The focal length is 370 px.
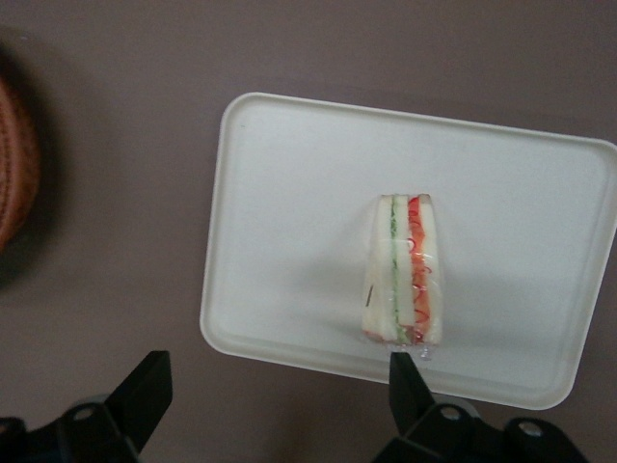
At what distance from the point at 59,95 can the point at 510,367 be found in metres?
0.531

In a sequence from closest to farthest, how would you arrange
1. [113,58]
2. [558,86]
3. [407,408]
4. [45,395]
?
[407,408] → [558,86] → [113,58] → [45,395]

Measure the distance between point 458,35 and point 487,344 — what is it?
29.4 cm

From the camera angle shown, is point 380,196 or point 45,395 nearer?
point 380,196

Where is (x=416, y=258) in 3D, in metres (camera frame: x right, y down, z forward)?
(0.096, 0.020, 0.340)

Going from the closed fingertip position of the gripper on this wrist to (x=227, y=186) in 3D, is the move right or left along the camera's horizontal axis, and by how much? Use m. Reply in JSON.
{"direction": "left", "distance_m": 0.072}

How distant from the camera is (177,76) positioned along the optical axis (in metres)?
0.366

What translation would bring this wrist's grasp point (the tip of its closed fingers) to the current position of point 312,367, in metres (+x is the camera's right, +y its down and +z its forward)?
(0.014, 0.084, 0.227)

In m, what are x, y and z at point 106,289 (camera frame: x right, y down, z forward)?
(-0.222, 0.058, 0.404)

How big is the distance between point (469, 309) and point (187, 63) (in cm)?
36.5

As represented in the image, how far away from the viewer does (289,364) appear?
1.286ft

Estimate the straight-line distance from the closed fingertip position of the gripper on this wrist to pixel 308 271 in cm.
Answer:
21.5

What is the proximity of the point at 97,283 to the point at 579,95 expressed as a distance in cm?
50.8

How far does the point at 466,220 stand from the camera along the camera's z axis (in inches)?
13.94

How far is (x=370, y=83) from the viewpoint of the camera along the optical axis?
0.348 meters

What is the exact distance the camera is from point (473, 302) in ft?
1.193

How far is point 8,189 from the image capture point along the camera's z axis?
338mm

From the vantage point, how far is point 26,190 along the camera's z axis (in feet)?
1.148

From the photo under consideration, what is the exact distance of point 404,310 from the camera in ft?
1.127

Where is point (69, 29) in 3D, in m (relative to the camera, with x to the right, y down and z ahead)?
(-0.239, -0.205, 0.369)

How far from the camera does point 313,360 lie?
0.389 meters

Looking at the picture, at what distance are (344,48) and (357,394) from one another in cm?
34.4

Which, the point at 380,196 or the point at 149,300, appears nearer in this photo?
the point at 380,196

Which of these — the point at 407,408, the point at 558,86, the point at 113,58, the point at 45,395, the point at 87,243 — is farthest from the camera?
the point at 45,395

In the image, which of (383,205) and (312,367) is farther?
(312,367)

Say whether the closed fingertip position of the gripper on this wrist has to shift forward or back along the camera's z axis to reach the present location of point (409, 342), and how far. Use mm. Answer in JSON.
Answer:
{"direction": "forward", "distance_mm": 184}

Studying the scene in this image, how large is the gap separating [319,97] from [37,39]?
290mm
